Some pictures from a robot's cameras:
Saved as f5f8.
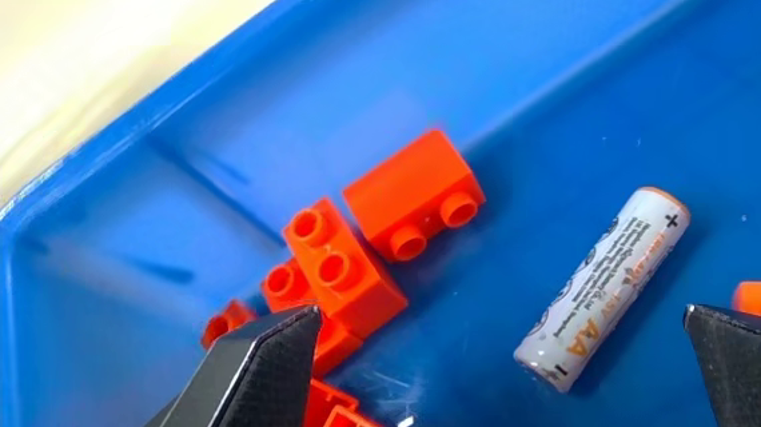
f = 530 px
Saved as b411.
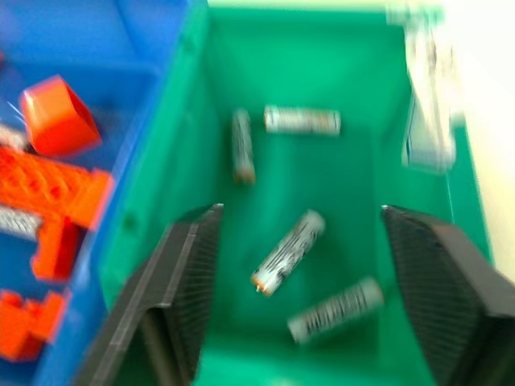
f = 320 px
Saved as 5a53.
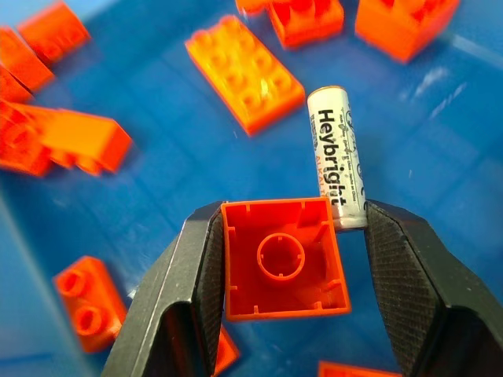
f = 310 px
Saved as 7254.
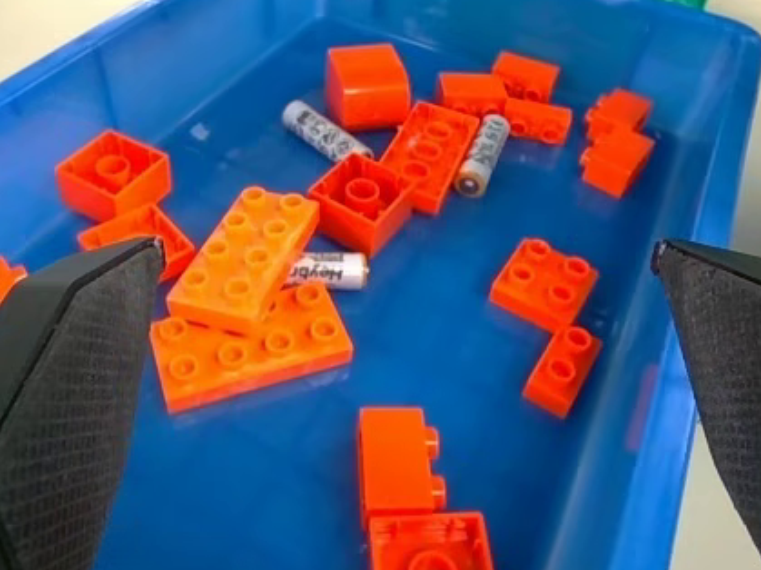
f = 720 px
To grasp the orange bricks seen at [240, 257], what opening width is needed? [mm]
Roughly 29 mm.
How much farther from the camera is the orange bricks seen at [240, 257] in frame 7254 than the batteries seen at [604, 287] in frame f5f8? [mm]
106 mm.
